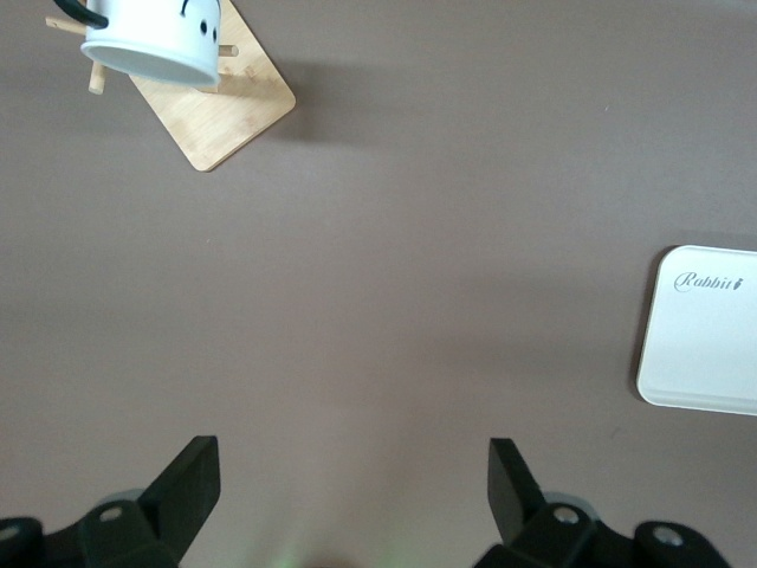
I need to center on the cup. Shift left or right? Confirmed: left.
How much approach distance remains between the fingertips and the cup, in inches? 6.5 inches.
